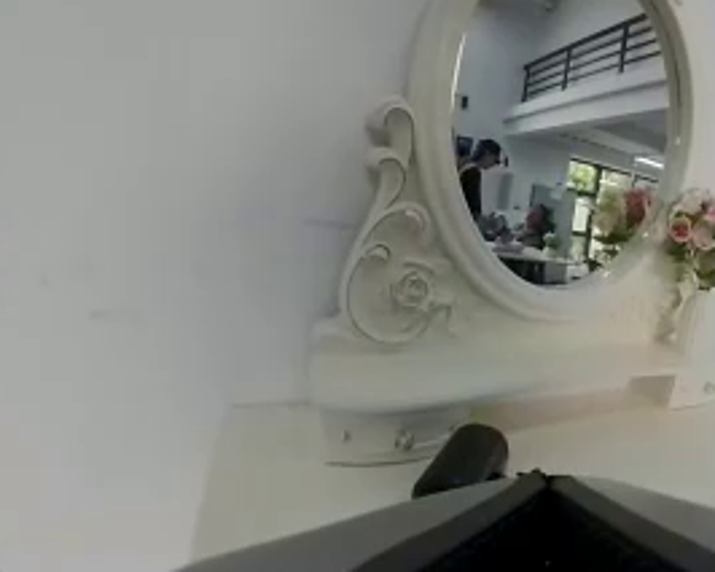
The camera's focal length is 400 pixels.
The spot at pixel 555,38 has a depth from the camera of 52.0 cm.
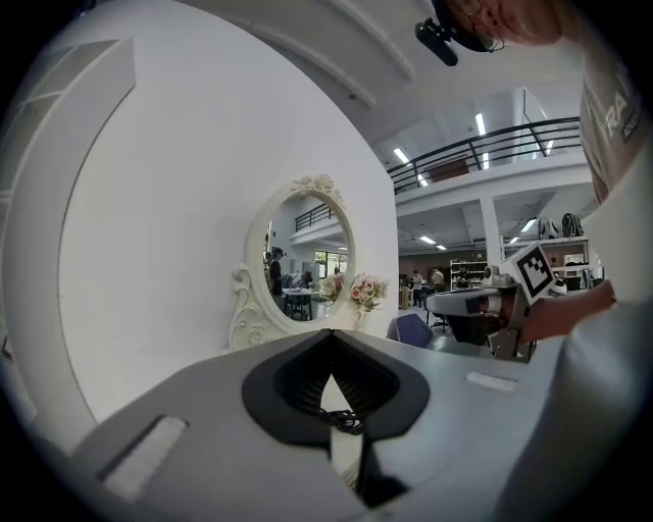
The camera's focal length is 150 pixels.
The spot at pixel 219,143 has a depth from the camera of 42.5 cm.
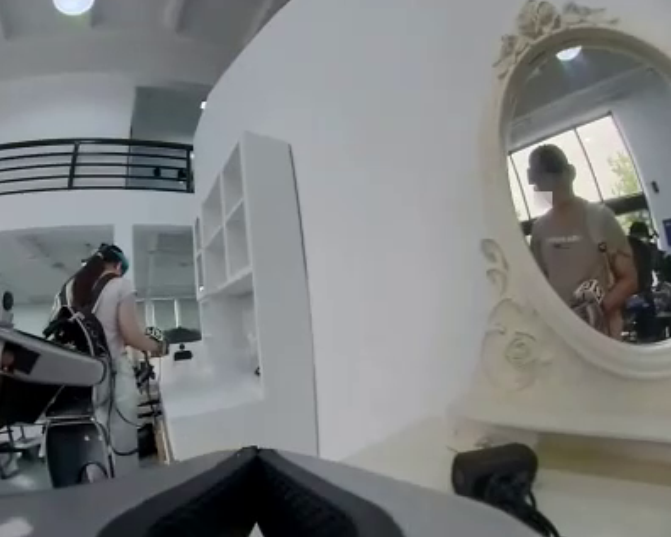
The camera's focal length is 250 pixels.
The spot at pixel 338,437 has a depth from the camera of 85.6 cm.
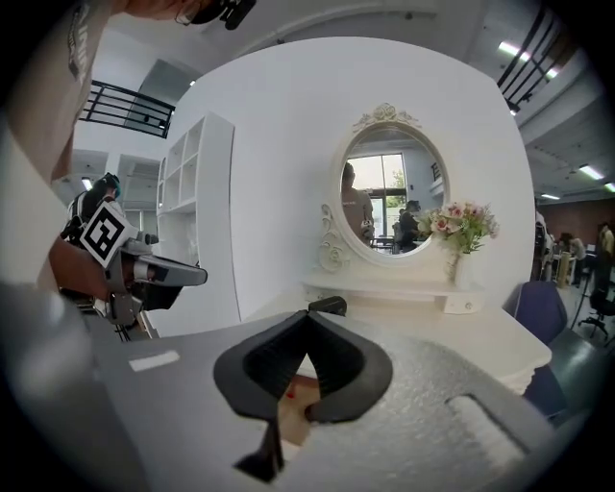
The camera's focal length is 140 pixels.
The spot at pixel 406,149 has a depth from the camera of 50.7 cm.
